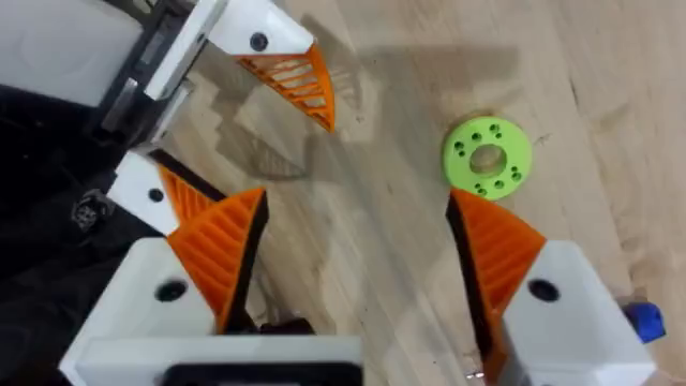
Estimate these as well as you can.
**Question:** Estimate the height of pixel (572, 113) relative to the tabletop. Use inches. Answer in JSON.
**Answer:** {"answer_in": 0.0}

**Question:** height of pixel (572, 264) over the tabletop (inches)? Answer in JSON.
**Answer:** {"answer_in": 13.0}

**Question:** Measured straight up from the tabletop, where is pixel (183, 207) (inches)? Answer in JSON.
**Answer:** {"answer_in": 7.0}

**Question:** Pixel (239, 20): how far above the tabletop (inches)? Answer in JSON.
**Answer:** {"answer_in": 7.0}

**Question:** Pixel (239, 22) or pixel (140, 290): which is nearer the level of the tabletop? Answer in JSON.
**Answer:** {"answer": "pixel (239, 22)"}

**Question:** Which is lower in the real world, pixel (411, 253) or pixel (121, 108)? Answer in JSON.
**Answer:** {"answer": "pixel (411, 253)"}

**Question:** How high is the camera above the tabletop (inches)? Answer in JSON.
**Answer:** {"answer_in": 16.6}

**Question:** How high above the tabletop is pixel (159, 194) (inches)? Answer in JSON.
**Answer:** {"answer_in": 7.0}

